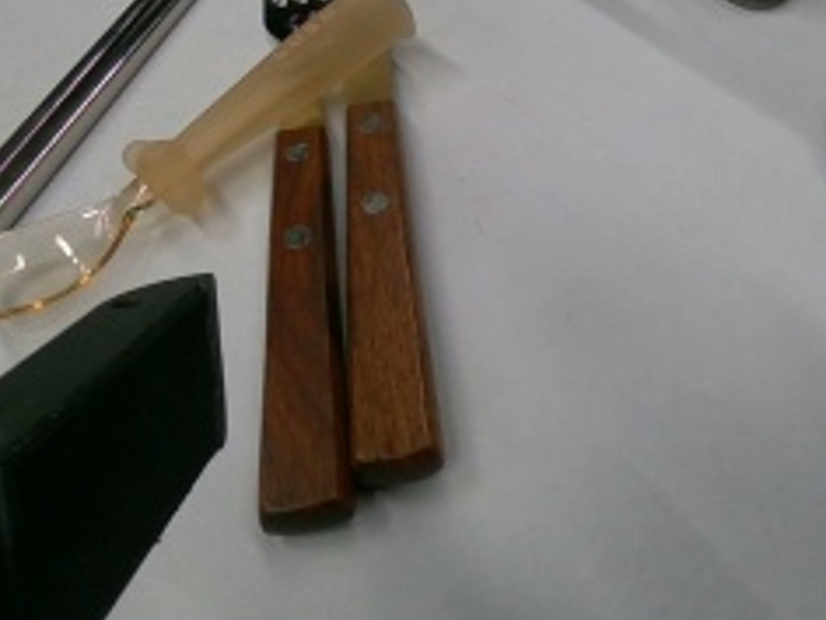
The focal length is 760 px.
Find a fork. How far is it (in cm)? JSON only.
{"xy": [309, 502], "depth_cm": 12.8}
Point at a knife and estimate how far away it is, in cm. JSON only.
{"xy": [390, 383], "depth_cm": 14.0}
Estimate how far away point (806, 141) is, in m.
0.19
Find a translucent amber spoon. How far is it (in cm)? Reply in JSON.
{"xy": [5, 274], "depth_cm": 16.2}
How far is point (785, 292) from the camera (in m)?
0.16
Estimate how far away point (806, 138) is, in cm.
18.7
